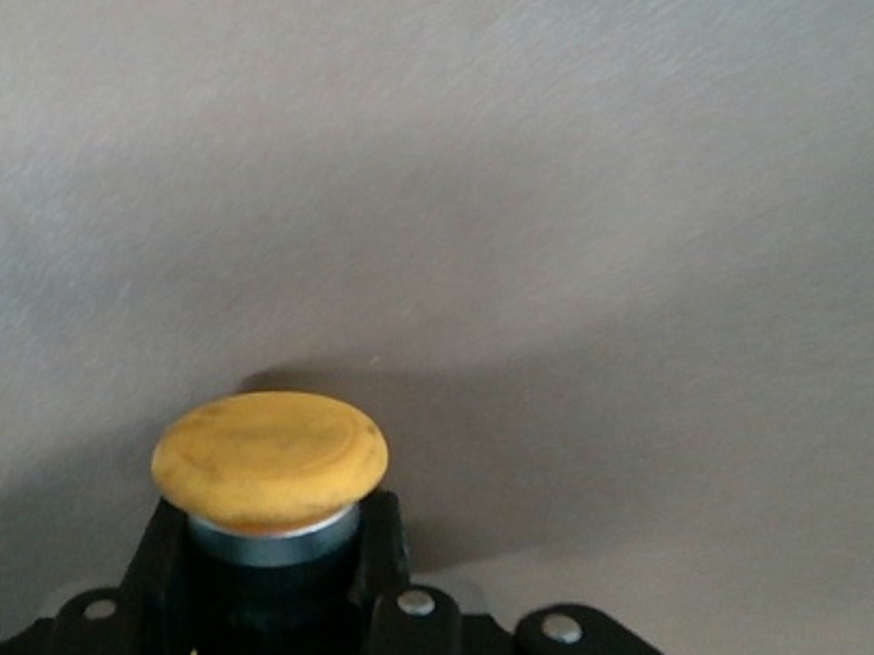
Sanity check: how long is the yellow-capped button at column 269, row 468 really?
4.0 cm
